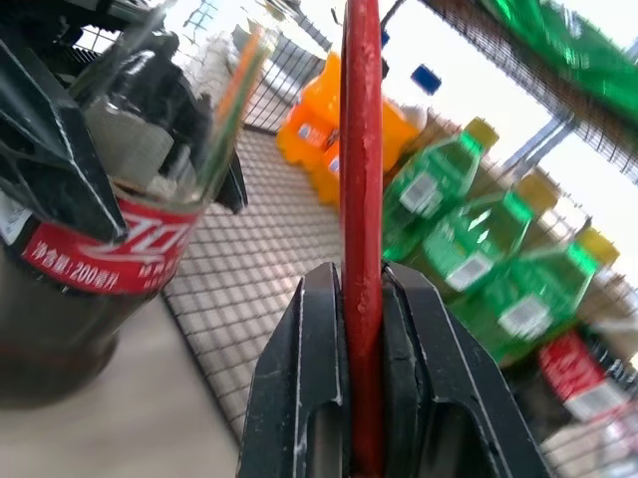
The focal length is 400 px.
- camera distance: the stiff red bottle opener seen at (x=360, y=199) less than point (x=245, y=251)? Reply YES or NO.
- YES
